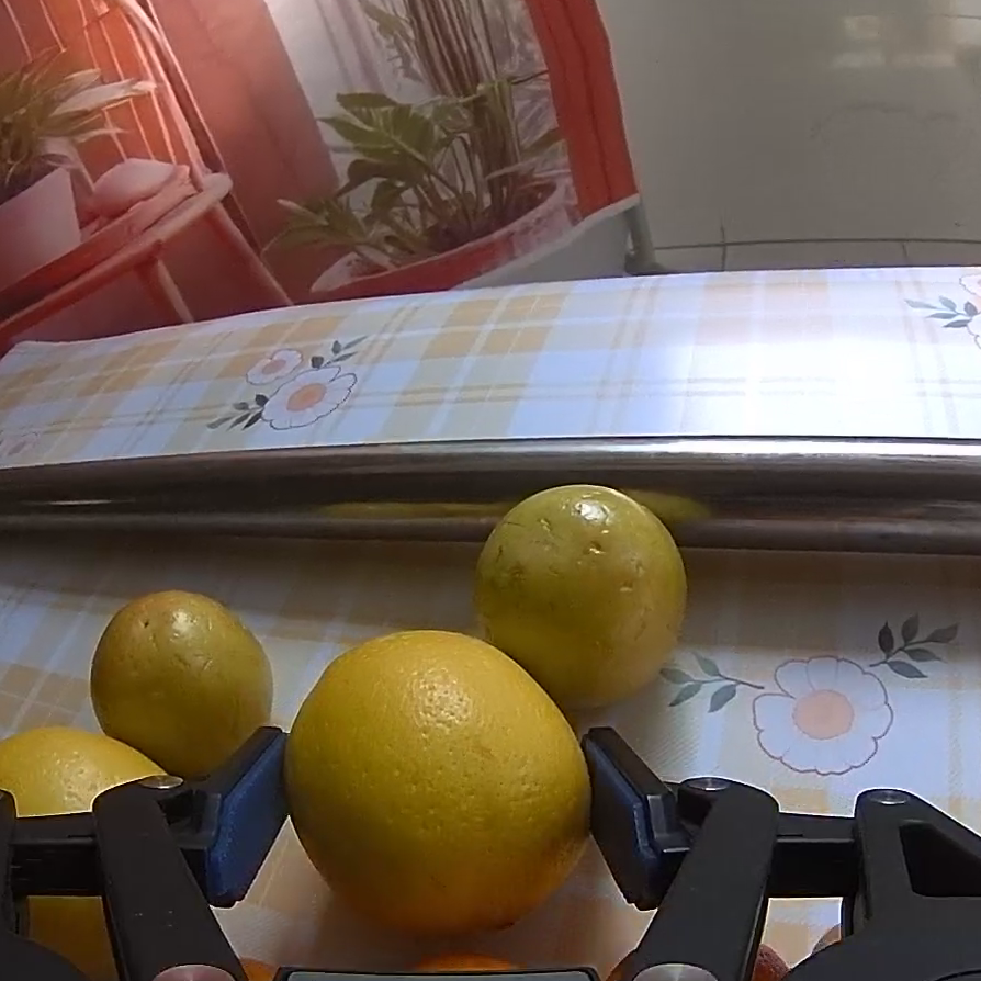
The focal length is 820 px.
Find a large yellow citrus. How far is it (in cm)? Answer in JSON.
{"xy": [433, 774], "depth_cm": 11.1}
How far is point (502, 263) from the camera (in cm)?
96.4
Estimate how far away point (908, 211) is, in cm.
103.2
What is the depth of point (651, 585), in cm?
16.0
